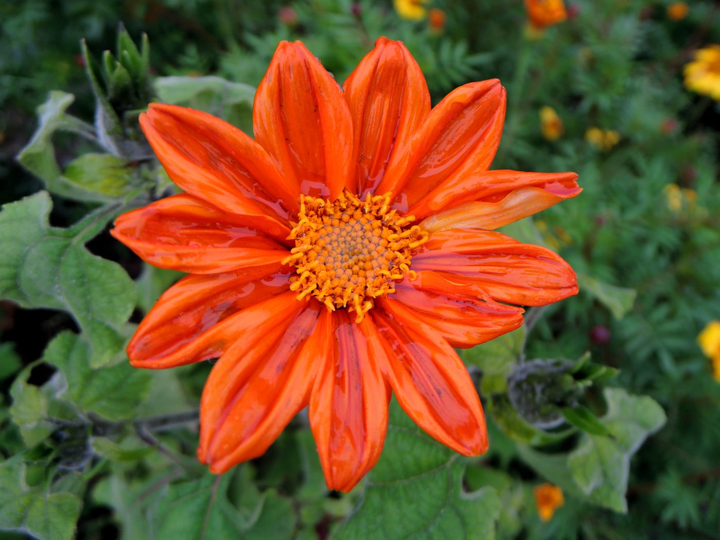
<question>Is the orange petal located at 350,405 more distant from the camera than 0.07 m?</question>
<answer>Yes.</answer>
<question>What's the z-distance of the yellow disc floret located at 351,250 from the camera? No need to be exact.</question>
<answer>0.13 m.</answer>
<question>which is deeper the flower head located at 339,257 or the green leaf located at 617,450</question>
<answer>The green leaf.</answer>
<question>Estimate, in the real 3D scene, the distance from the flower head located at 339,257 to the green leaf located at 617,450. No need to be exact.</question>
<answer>0.07 m.</answer>
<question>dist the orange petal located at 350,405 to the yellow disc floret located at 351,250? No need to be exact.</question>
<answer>0.03 m.</answer>
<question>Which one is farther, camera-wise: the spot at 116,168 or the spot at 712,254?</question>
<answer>The spot at 712,254.</answer>
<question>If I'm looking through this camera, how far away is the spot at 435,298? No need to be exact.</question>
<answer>0.13 m.</answer>
